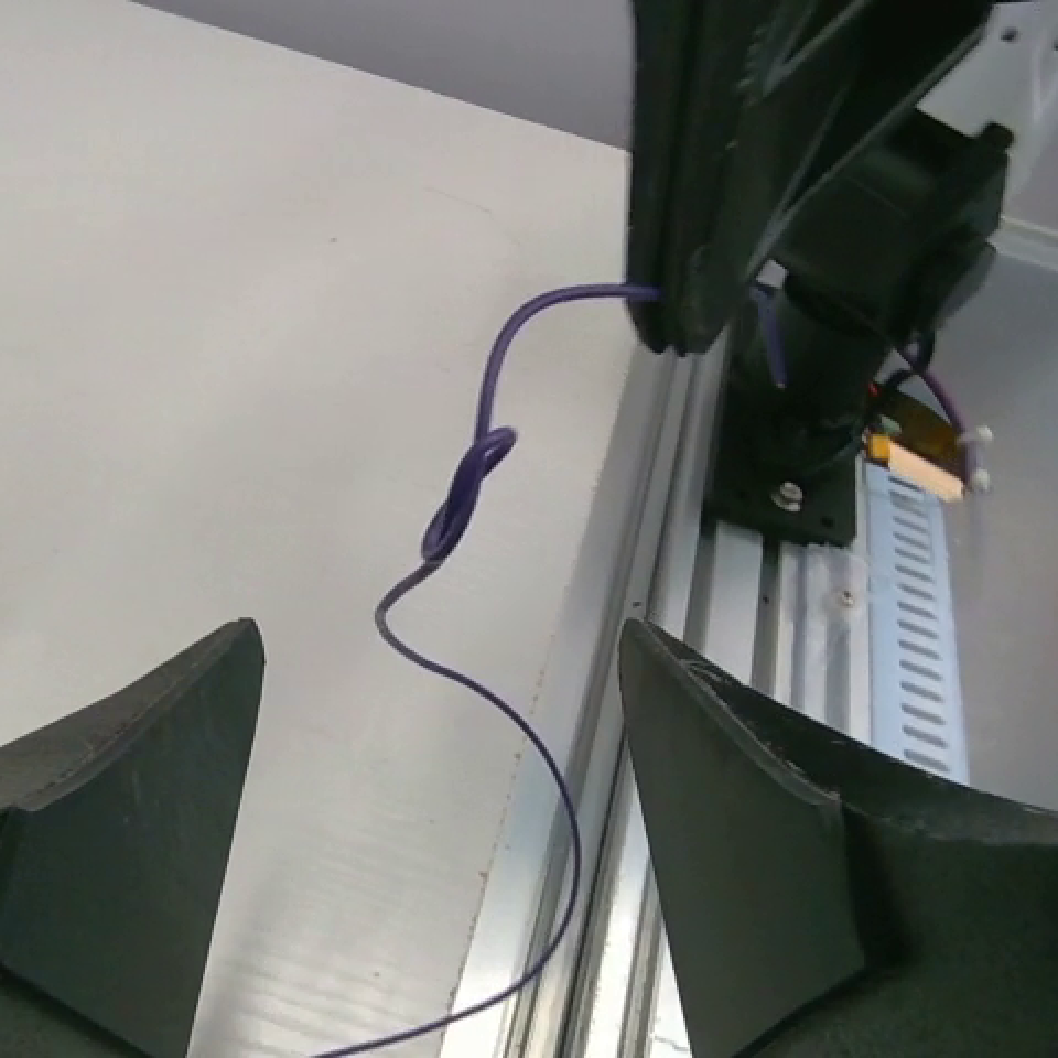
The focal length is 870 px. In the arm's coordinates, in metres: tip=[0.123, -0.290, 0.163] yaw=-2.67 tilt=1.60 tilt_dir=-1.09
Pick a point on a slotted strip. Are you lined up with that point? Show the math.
Slotted strip: pixel (915, 640)
Going straight down, the gripper lands at: (374, 919)
Offset right in the image ≈ 0.226 m
Offset up in the image ≈ 0.126 m
Image right, in the arm's axes = (cos(yaw), sin(yaw)) = (cos(-2.67), sin(-2.67)) = (-0.891, -0.454)
Image up, in the arm's axes = (-sin(yaw), cos(yaw)) = (0.454, -0.891)
Move = offset right * image right + offset up * image up = 0.226 * (-0.891, -0.454) + 0.126 * (0.454, -0.891) = (-0.144, -0.215) m
New position = tip + move = (0.123, -0.290) + (-0.144, -0.215) = (-0.021, -0.505) m
Length of the move = sqrt((-0.144)^2 + (-0.215)^2) = 0.259 m
Lined up (within 0.02 m)? 0.259 >= 0.02, so no
